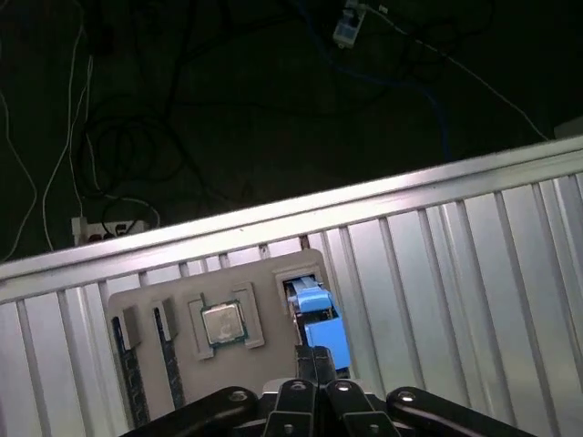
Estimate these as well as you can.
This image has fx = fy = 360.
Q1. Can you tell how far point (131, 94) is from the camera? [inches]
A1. 46.8 inches.

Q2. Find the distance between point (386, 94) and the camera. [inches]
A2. 47.4 inches.

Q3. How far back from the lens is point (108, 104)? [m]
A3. 1.189 meters.

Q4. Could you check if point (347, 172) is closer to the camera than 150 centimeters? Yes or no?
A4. Yes.

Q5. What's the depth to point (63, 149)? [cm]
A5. 118.5 centimeters.

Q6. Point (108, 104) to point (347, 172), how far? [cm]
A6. 82.5 centimeters.

